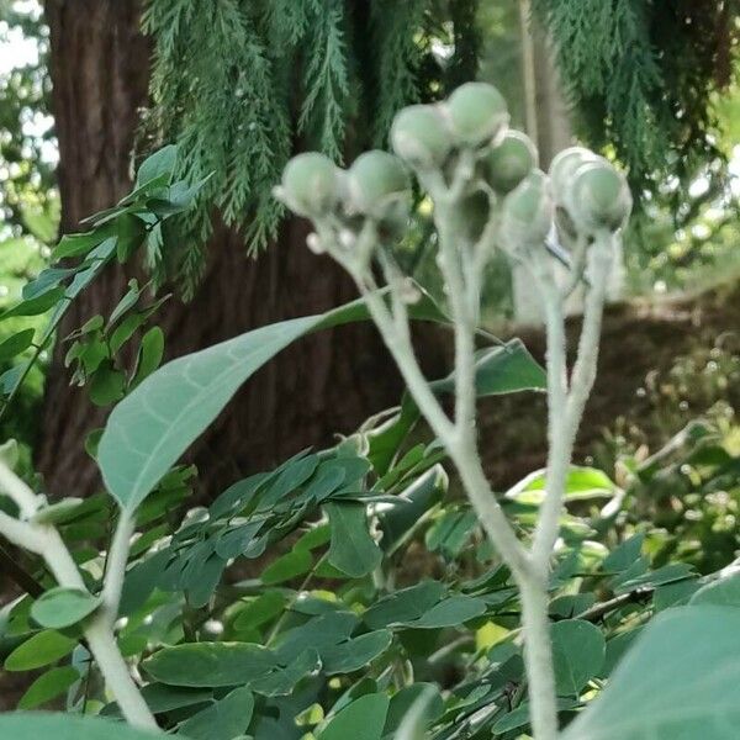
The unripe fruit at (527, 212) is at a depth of 11.4 inches.
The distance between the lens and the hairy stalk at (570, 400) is 11.0 inches.
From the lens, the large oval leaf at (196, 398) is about 12.1 inches away.
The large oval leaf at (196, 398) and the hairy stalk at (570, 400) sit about 2.9 inches from each other.
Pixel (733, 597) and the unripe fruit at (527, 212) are 3.5 inches apart.
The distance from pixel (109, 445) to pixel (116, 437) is 0.1 inches.
